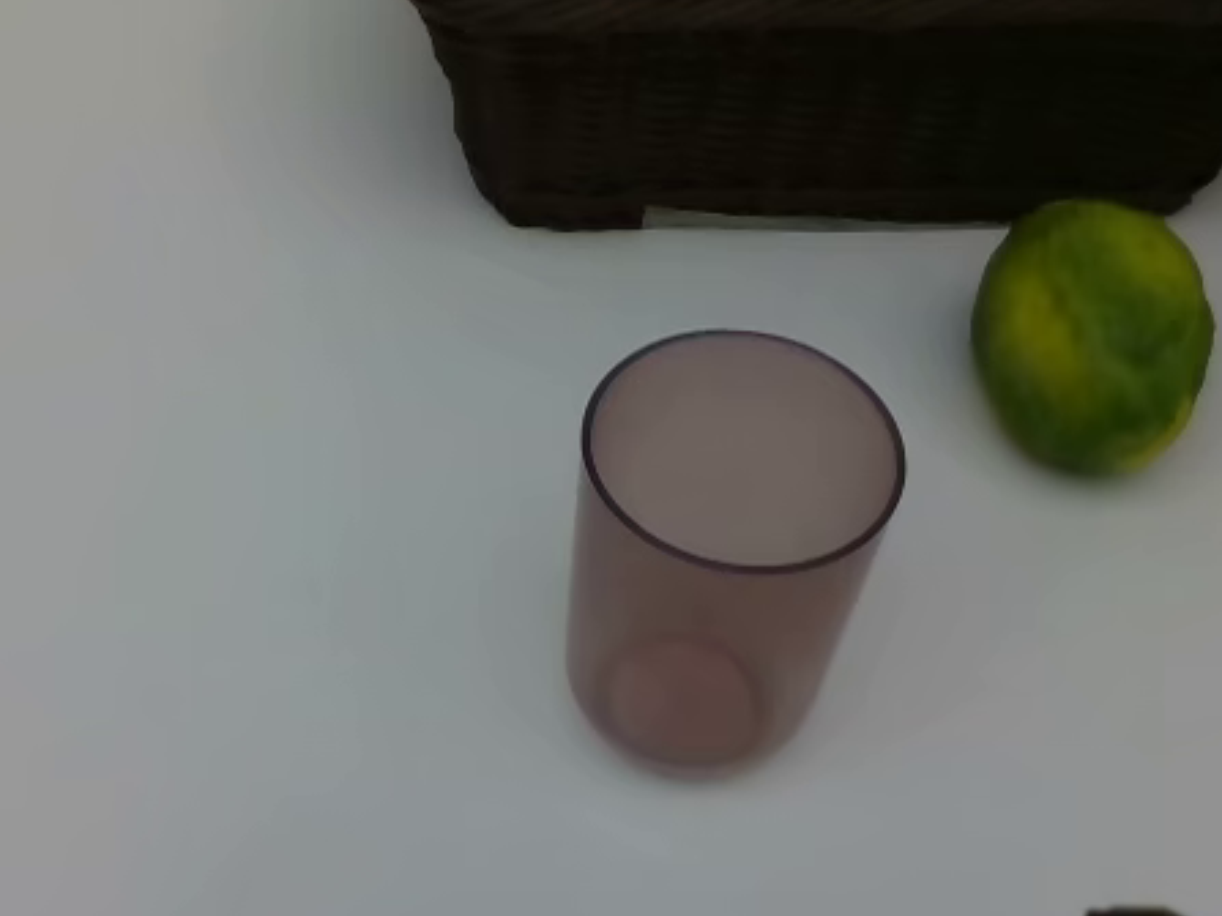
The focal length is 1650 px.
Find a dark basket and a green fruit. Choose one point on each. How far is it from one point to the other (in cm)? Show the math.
Dark basket: pixel (848, 110), depth ≈ 48.1 cm
Green fruit: pixel (1092, 340), depth ≈ 43.0 cm
Offset across the image ≈ 8.9 cm
Depth offset = 48.1 − 43.0 = 5.1 cm
Total distance = √(offset across the image² + depth offset²) = √(8.9² + 5.1²) = 10.3 cm
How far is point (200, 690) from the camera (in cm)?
42.0
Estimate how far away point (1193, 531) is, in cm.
45.8
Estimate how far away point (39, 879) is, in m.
0.387
